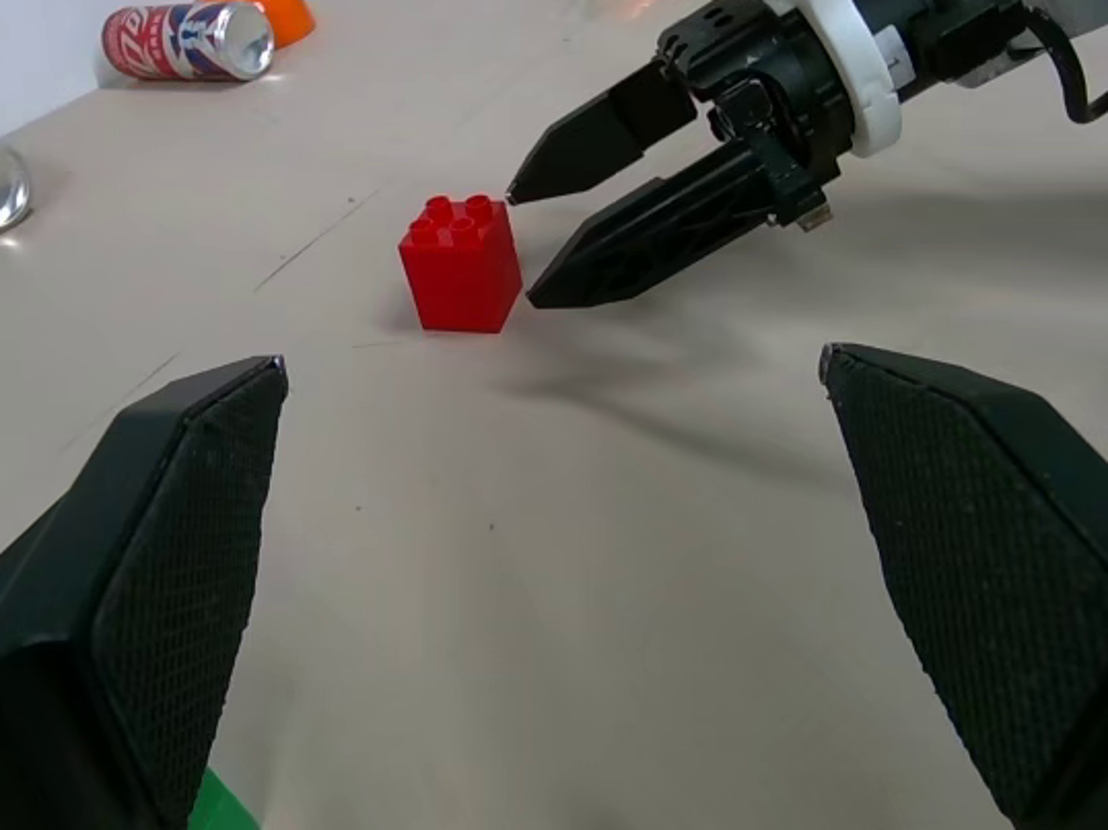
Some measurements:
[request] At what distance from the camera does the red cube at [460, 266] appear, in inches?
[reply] approx. 10.8 in
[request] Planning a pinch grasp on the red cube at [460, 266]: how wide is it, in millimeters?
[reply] approx. 42 mm
